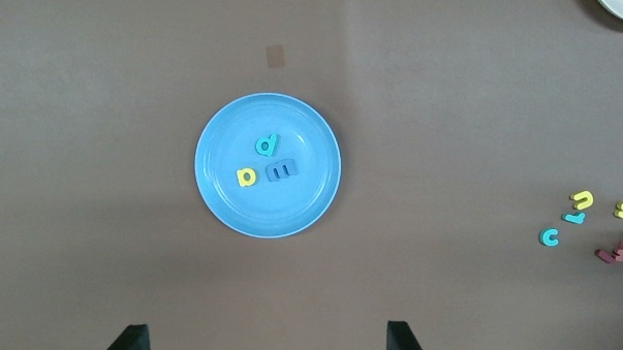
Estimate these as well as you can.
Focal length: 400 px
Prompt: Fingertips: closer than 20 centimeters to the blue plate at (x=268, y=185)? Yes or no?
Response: No

